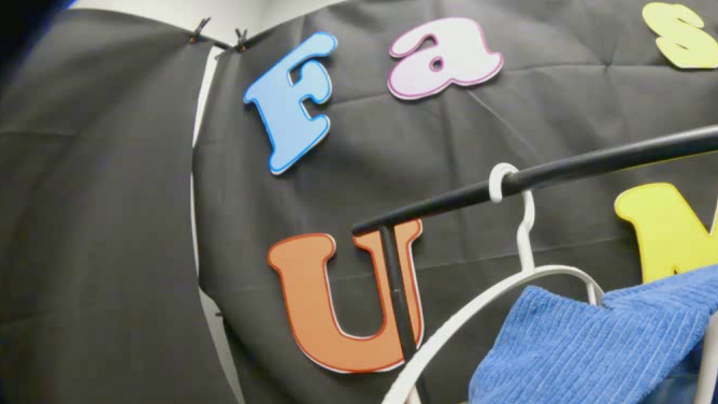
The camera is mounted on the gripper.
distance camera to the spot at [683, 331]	61 mm.
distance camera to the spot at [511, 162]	522 mm.
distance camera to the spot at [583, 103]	496 mm.
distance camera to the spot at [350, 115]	653 mm.
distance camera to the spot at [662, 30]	444 mm.
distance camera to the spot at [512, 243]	496 mm.
